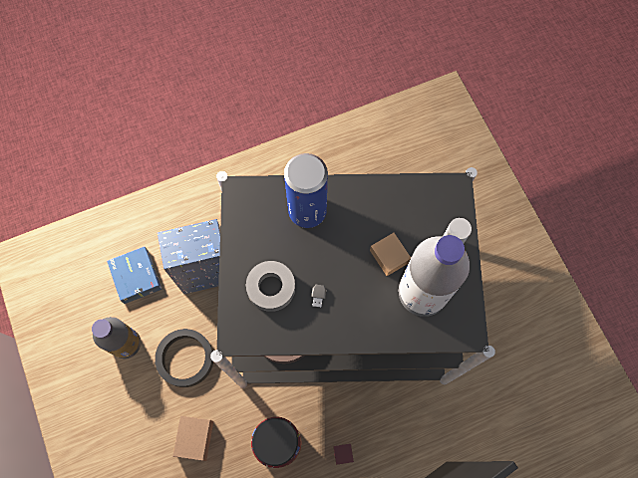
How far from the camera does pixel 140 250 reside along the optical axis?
1231 mm

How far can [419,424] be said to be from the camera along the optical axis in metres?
1.164

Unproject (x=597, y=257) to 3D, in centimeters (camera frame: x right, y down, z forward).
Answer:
(79.1, 5.2, 190.4)

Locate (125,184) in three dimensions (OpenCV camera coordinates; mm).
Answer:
(-570, -160, 1971)

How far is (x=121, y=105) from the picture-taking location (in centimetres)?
205.5

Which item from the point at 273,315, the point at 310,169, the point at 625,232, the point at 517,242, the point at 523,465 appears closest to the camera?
the point at 310,169

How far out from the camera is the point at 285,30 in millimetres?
2141

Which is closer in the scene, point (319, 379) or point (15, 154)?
point (319, 379)

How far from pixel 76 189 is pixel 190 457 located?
1114mm

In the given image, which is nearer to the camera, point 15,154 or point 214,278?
point 214,278

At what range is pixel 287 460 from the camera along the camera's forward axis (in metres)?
1.049

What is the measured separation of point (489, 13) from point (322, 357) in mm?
1550

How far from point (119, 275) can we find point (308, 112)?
100.4 centimetres

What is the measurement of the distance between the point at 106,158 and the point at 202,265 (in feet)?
3.401

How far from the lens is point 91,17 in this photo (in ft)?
7.070

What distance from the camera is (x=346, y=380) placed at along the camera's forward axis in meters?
1.178

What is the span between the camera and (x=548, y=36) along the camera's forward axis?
2136 mm
